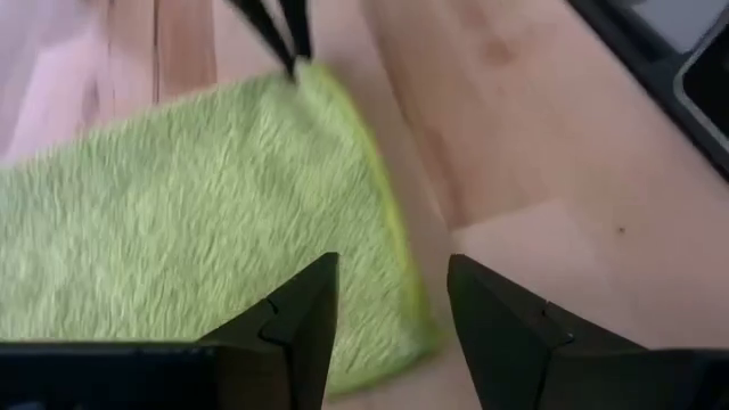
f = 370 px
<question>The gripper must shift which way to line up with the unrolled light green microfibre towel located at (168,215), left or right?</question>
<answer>Left</answer>
